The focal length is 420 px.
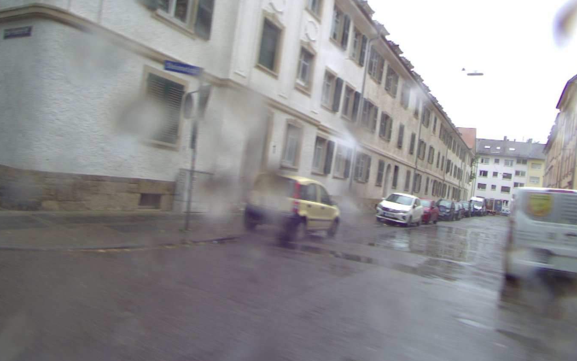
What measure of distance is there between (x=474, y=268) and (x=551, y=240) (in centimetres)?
171

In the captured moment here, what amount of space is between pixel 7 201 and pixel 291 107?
9599 millimetres

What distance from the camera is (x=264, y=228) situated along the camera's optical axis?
36.3ft

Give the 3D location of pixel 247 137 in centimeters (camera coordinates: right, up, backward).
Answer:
(-130, 135, -1370)

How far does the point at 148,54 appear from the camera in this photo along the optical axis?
33.7 ft

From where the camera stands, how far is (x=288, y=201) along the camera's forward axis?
10.1 metres

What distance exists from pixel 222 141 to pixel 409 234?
36.2 ft

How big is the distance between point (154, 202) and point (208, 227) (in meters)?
2.41

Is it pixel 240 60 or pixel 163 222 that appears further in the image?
pixel 240 60

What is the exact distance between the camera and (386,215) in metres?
19.8

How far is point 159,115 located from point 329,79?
1096 cm

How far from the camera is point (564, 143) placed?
131ft

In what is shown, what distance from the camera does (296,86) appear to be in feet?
52.0

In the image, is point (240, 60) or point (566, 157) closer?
point (240, 60)

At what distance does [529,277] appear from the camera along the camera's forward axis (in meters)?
8.22

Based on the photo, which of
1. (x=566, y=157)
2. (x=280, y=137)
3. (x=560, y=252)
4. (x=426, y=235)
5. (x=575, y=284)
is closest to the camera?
(x=560, y=252)

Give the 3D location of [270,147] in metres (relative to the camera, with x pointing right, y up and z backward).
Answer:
(-0.60, 1.14, -14.99)

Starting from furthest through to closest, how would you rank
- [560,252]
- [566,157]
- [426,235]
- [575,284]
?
[566,157] → [426,235] → [575,284] → [560,252]

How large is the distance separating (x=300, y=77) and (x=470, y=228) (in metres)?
16.7

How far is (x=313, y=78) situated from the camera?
56.1 ft

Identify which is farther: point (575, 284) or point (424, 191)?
point (424, 191)

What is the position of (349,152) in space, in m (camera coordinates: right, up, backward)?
(3.27, 1.45, -22.10)

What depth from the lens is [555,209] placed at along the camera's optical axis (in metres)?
7.76
